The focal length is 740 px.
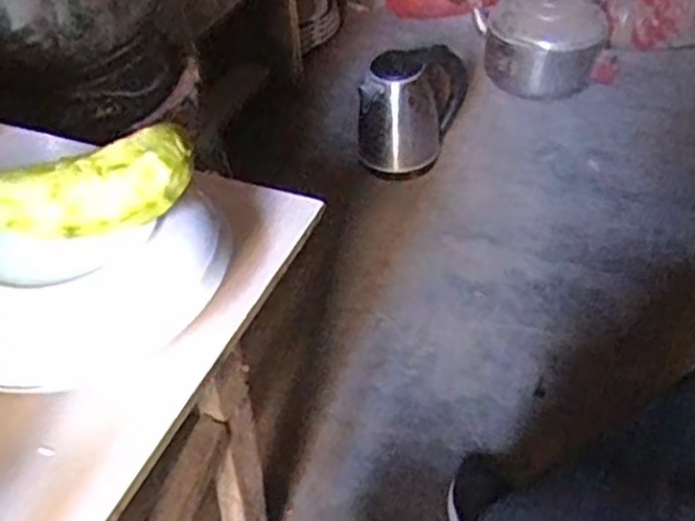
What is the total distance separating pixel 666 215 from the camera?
1328 mm

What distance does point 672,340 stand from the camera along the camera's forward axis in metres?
1.13

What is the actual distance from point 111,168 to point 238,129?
3.275ft

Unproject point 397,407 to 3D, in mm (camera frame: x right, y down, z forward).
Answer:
(71, 208, 1051)

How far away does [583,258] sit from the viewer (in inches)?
49.09

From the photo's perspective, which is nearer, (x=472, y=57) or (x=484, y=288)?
(x=484, y=288)

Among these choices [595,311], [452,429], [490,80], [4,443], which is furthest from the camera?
[490,80]

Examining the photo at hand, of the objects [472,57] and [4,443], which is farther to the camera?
[472,57]

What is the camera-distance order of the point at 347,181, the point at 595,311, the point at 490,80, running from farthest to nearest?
the point at 490,80 → the point at 347,181 → the point at 595,311

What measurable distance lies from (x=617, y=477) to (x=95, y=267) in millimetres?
396

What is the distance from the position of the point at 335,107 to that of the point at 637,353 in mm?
824

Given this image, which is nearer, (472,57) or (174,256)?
(174,256)

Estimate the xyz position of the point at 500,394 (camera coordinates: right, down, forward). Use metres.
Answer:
(0.219, 0.191, 1.061)

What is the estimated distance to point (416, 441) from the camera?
101.1 cm

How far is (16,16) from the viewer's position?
711 mm

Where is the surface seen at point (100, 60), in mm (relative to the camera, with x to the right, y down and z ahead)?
(-264, -214, 791)

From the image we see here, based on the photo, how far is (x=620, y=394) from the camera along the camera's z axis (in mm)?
1062

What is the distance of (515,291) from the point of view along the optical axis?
47.16 inches

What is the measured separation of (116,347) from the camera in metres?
0.44

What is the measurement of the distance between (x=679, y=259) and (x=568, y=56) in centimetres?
48.9

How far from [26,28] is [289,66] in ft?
2.85

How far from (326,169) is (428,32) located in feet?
1.44

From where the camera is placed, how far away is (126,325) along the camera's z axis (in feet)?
1.45
